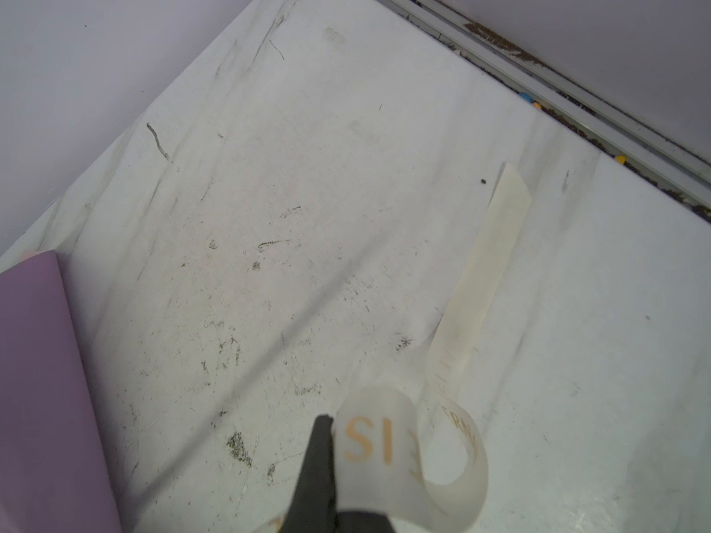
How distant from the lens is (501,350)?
215 mm

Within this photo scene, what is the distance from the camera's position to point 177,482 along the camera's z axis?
0.244 m

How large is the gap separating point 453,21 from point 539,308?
267mm

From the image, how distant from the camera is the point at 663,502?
0.183 meters

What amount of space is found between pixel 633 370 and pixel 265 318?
0.255 meters

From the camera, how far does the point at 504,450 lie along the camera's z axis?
203mm

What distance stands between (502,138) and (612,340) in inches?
6.03

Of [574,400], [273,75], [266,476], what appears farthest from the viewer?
[273,75]

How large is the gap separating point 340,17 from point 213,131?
0.181 m

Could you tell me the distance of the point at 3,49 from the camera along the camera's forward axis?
0.853 feet

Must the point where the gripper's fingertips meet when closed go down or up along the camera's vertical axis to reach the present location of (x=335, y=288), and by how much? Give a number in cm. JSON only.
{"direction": "up", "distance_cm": 3.1}

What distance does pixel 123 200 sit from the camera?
13.02 inches

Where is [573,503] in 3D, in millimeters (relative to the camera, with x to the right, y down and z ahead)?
(126, 130, 191)

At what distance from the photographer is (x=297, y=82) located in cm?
31.0

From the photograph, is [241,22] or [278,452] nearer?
[278,452]

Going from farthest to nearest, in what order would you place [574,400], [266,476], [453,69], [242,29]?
[242,29] → [453,69] → [266,476] → [574,400]

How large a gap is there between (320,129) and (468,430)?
0.872ft

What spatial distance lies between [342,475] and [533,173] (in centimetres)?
24.3

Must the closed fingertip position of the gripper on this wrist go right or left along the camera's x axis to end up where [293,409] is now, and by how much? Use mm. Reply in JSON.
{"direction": "left", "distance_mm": 41}

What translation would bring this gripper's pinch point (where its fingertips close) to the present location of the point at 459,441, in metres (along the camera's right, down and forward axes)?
(0.077, 0.061, 0.113)

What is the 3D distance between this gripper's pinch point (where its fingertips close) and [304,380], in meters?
0.153

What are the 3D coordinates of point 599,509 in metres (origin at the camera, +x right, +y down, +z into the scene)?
(0.138, 0.130, 0.188)

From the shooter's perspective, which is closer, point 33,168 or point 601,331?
point 601,331

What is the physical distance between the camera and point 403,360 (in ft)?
0.745

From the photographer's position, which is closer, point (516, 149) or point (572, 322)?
point (572, 322)

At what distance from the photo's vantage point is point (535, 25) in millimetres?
254

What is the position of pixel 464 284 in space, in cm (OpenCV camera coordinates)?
(7.9, 1.2, 23.0)
